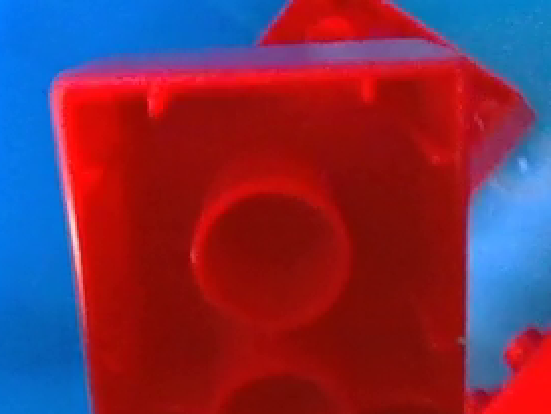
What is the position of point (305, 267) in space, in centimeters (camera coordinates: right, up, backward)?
(0.3, -0.5, -6.6)

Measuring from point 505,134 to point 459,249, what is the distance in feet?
0.380

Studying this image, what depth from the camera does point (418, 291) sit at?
0.067m

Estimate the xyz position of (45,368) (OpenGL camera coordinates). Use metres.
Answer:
(-0.040, -0.028, -0.139)

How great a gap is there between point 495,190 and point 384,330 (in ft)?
0.425

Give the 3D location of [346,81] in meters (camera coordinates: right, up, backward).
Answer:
(0.006, 0.010, -0.062)

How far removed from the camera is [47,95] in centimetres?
14.2

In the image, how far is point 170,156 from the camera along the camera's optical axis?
64mm

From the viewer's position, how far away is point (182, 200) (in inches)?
2.56

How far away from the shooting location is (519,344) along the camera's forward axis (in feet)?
0.507

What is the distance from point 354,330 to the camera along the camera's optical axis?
0.223 feet

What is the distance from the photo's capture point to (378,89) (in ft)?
0.203

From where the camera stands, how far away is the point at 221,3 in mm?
192

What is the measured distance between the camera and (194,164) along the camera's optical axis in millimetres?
64

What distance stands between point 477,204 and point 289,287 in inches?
5.26

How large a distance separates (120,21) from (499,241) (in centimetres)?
10.0

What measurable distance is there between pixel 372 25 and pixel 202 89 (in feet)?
0.439
